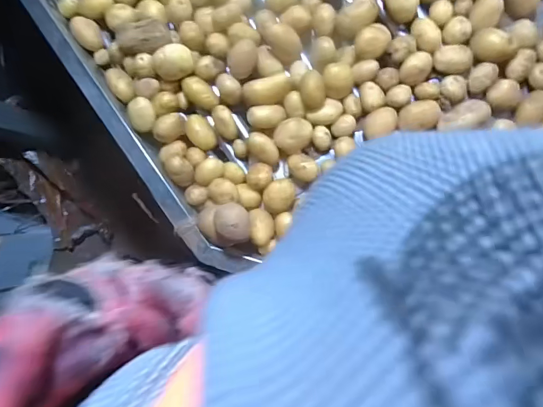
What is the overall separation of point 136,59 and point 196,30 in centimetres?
8.8

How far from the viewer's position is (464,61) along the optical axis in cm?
49.6

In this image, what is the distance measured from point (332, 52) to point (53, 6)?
399mm

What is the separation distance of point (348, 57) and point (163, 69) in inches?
9.50

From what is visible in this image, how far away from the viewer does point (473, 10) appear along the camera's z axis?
19.78 inches

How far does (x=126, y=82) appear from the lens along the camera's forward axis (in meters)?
0.546

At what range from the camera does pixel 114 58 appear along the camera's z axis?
0.554m

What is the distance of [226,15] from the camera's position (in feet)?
1.667

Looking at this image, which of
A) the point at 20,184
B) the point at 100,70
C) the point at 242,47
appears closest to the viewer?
the point at 242,47

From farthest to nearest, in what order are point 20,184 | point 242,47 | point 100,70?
point 20,184, point 100,70, point 242,47

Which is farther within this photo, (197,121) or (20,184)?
(20,184)

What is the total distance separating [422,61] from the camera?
497 millimetres

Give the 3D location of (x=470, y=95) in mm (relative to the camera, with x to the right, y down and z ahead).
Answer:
(259, -140, 519)

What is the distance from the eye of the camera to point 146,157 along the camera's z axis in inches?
20.60

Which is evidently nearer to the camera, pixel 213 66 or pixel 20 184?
pixel 213 66

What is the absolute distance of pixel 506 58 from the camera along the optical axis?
0.485 metres

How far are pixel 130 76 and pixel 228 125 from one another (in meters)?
0.150

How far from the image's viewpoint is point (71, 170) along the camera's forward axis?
1.356 m

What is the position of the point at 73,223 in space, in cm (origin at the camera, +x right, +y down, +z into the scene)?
(-68.7, 6.9, 138.0)

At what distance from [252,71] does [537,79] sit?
1.171 feet

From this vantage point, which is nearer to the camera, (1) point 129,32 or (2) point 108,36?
(1) point 129,32

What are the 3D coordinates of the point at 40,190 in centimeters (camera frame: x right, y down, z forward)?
(-75.2, -4.2, 129.9)

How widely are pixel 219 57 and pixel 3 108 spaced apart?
967 millimetres
